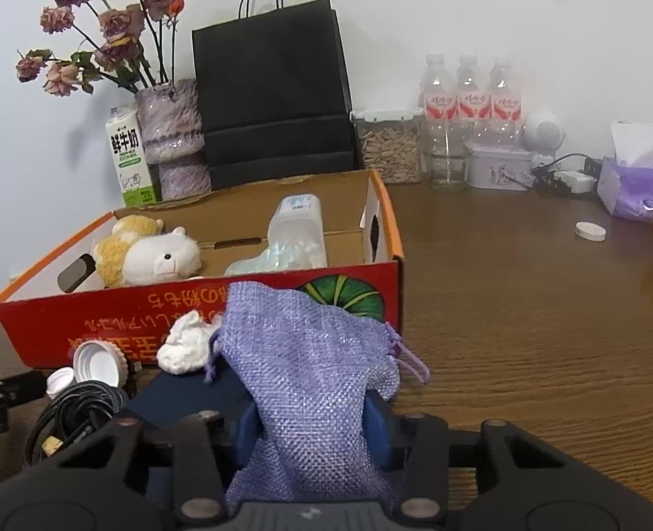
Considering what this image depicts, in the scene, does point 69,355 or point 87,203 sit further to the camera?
point 87,203

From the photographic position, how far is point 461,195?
53.1 centimetres

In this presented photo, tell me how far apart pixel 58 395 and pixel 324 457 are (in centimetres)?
20.8

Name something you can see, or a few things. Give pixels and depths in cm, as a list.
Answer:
- purple woven pouch [312,349]: 13.5 cm
- crumpled white tissue [186,344]: 18.0 cm
- box [111,314]: 21.5 cm
- milk carton [129,158]: 66.5 cm
- white lid [591,231]: 36.6 cm
- plush toy [146,256]: 34.0 cm

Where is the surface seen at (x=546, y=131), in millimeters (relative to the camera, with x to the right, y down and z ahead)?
(395, -253, 559)

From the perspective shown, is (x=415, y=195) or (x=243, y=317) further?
(x=415, y=195)

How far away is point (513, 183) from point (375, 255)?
0.397 meters

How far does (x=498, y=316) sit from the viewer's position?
25.7cm

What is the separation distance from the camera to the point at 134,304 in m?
0.209

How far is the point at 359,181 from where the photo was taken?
1.314 ft

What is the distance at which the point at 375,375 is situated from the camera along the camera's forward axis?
129 millimetres

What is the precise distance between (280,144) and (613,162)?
54.3 cm

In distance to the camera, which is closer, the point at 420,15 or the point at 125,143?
the point at 420,15

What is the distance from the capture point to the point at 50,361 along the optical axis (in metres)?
0.245

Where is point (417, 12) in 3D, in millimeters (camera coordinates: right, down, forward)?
(169, -473, 561)

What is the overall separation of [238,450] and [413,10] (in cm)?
73.1

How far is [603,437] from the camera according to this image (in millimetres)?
146

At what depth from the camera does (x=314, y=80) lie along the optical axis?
1.799 feet
